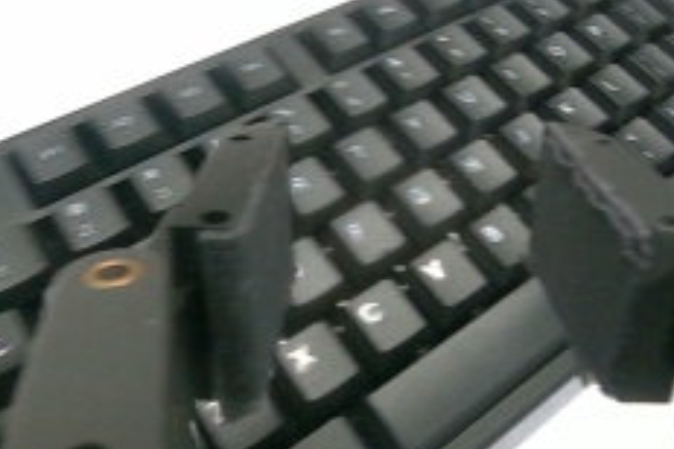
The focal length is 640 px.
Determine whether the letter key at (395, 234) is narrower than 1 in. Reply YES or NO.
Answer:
YES
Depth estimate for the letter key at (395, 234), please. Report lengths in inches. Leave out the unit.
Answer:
6.0
